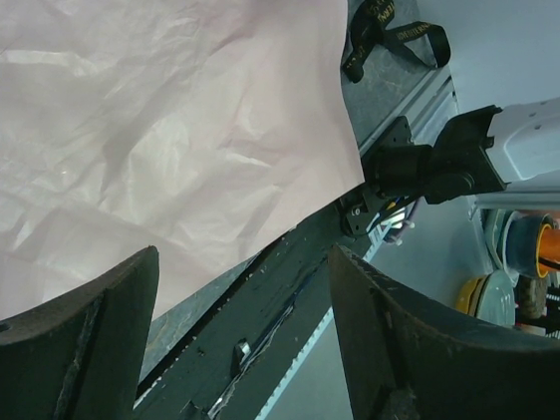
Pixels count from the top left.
**how far away is the black ribbon at (373,16) from the camera in this shot
No need to be exact.**
47 cm

**How far in front of the end effector tip, along its axis, is the paper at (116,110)? No need to be exact.**
14 cm

**Tell me the sideways offset of the black ribbon at (373,16) relative to the end effector. No need to be exact.**
Right: 16 cm

